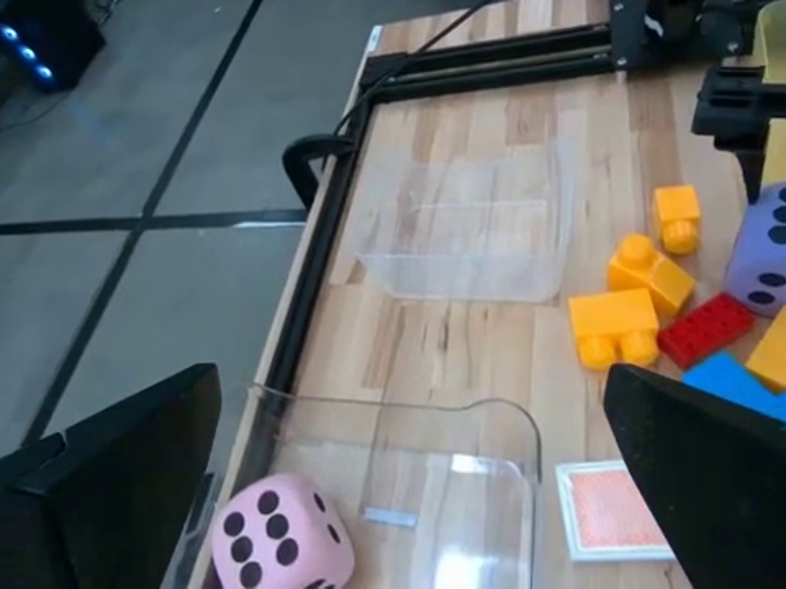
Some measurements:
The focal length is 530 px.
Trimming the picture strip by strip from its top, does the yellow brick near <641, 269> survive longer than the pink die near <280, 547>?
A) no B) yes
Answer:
A
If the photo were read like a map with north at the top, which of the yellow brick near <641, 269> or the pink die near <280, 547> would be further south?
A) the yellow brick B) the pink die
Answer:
B
